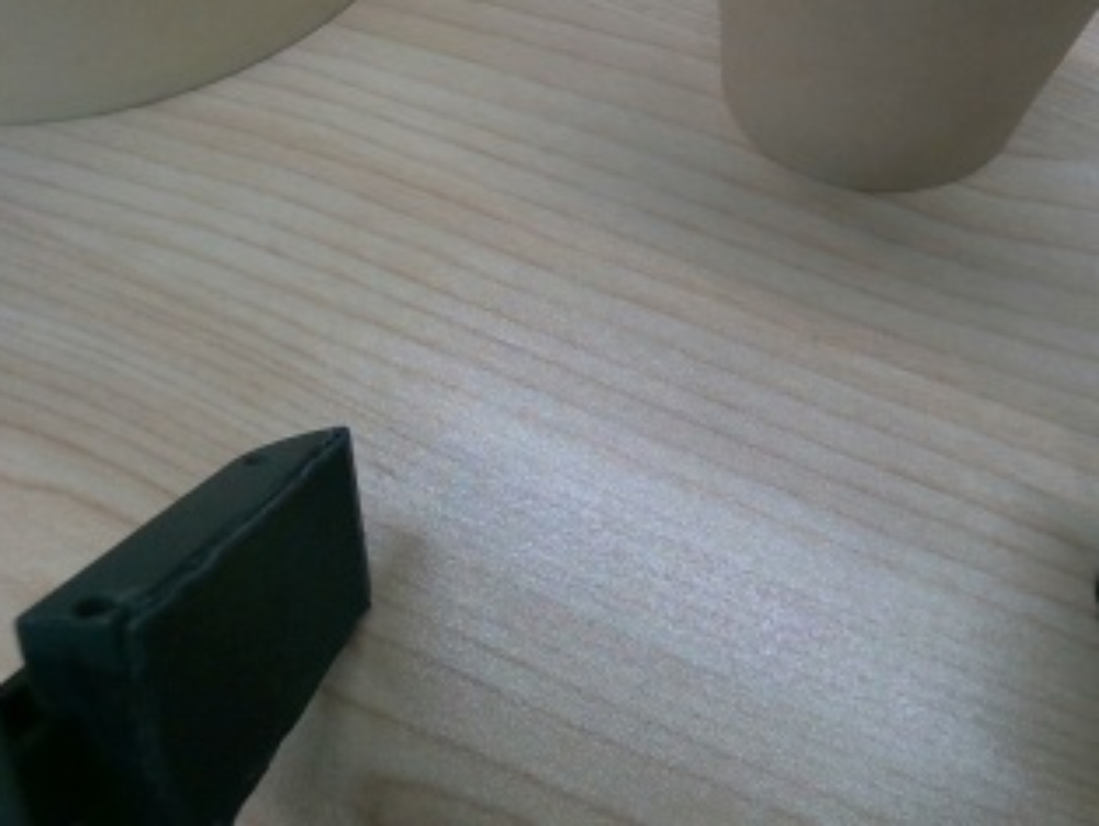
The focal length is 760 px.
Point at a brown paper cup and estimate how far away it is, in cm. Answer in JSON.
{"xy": [883, 78], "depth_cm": 10.4}
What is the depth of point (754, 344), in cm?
11.4
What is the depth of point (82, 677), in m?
0.051
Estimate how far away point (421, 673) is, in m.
0.094
